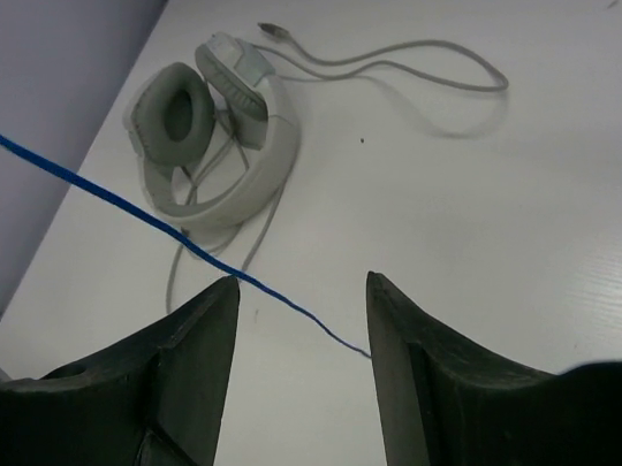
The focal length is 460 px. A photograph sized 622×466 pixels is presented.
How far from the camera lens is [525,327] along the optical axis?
0.961 ft

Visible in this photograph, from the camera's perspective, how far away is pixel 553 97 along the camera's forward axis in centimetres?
34.0

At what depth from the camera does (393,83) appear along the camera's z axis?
1.405ft

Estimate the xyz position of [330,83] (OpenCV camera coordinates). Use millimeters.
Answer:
(20, -157, 473)

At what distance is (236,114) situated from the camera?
531mm

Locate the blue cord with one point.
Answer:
(85, 186)

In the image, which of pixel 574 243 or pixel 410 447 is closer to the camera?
pixel 410 447

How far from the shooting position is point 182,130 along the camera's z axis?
518 millimetres

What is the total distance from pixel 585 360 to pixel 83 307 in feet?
1.72

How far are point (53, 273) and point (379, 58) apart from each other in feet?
1.65

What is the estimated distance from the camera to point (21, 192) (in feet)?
2.28

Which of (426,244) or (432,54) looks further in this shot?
(432,54)

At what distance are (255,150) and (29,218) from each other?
44.0 cm

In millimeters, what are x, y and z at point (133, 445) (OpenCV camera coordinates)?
(-26, 31, 66)

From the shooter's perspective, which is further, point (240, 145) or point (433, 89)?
point (240, 145)

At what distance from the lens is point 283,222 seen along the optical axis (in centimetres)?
43.4

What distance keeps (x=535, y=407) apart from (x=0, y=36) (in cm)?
81.0

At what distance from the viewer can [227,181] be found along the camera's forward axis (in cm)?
50.0
